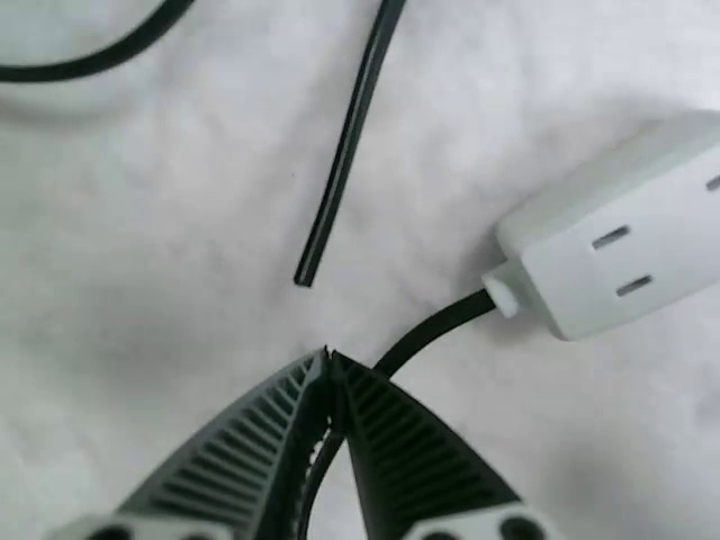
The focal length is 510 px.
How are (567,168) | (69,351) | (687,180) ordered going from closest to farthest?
(687,180), (567,168), (69,351)

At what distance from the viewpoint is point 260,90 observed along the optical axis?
11.0cm

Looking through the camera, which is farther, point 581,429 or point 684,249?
point 581,429

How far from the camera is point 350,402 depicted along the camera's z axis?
104 mm

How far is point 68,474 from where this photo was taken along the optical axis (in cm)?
15.0

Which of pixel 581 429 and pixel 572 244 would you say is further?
pixel 581 429

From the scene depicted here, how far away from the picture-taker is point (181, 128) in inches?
4.45

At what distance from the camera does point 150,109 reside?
0.112m

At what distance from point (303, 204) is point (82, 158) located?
0.167ft

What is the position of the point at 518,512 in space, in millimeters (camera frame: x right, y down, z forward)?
(23, 35, 75)

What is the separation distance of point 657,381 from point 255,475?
108 millimetres

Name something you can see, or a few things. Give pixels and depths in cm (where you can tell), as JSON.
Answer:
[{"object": "thin cord", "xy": [433, 326]}, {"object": "outlet socket", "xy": [613, 253], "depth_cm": 9.9}]

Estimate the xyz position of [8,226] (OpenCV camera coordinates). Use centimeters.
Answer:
(-8.5, -1.1, 12.2)

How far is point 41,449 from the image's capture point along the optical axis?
14.7 centimetres

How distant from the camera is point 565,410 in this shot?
0.453ft

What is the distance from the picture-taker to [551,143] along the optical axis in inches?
4.42

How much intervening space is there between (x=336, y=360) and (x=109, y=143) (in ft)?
0.233

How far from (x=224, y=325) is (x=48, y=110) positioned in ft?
0.205
